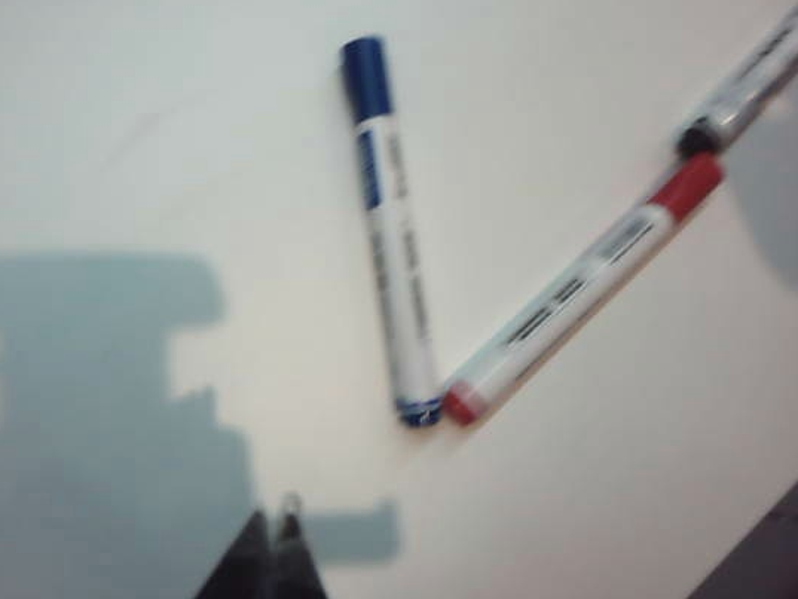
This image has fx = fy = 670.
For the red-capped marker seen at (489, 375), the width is 1.6 cm.
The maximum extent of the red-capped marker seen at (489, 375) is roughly 14.8 cm.
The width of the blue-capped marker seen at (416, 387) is 1.5 cm.
